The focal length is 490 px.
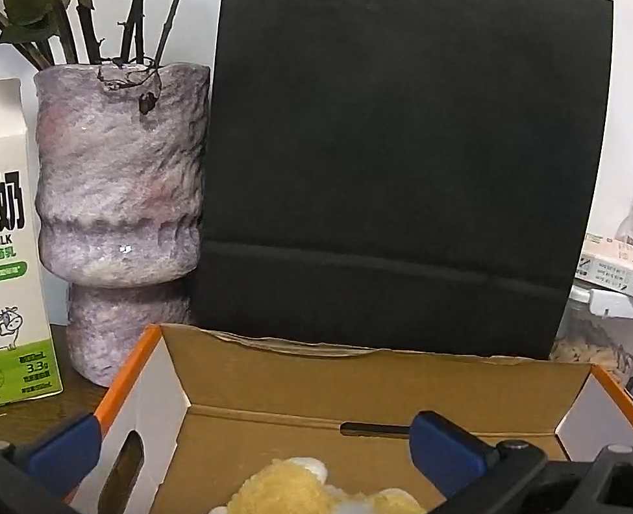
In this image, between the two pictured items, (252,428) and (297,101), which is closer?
(297,101)

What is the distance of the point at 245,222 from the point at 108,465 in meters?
0.169

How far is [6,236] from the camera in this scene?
27.1 centimetres

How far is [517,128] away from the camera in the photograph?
28.0cm

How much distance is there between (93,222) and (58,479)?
0.219m

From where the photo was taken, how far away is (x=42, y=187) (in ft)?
0.956

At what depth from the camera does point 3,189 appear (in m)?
0.262

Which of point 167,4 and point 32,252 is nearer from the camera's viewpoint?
point 32,252

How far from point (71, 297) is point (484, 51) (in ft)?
1.118

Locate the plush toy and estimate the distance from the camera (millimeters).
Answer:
(311, 503), 203 millimeters

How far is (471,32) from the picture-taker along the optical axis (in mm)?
267

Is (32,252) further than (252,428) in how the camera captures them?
No

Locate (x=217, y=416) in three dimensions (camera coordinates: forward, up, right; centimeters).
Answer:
(33.2, -11.5, -7.1)

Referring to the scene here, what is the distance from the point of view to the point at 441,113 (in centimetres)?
28.3

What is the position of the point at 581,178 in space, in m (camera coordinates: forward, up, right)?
(0.281, 0.054, 0.174)

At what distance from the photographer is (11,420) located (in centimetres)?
28.9

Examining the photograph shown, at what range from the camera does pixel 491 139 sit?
284 mm

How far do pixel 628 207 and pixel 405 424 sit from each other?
1.031 feet
